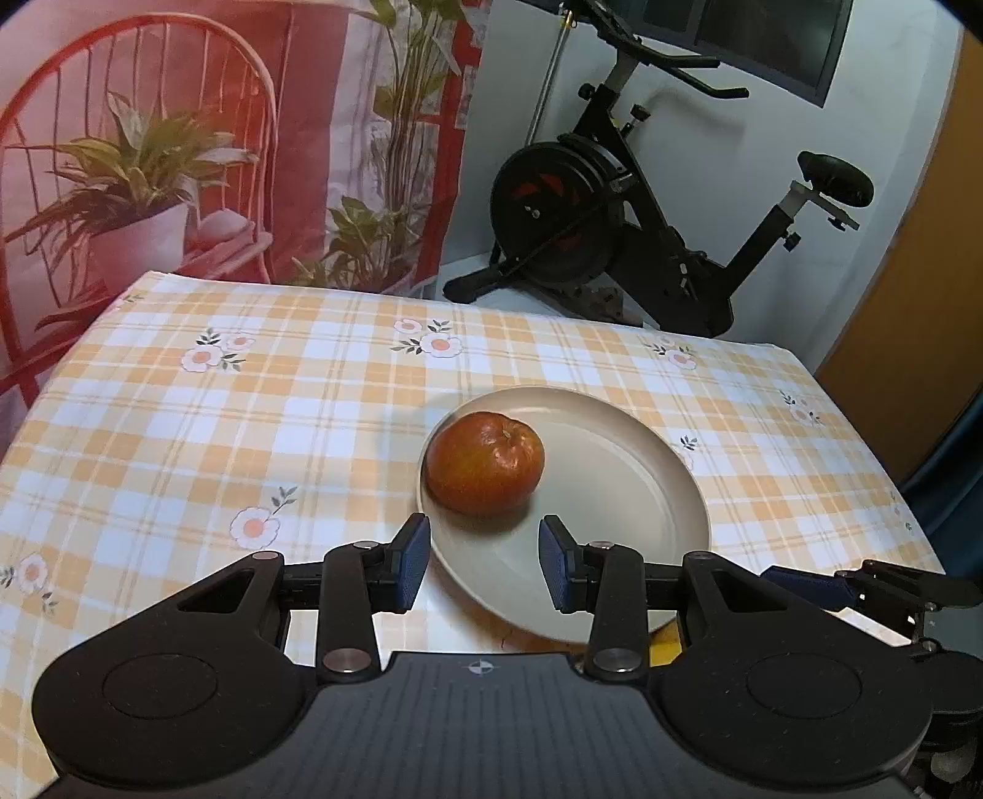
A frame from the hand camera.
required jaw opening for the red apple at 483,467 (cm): 7
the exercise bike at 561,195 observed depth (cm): 124
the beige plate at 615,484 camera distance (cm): 32
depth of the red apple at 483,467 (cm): 25
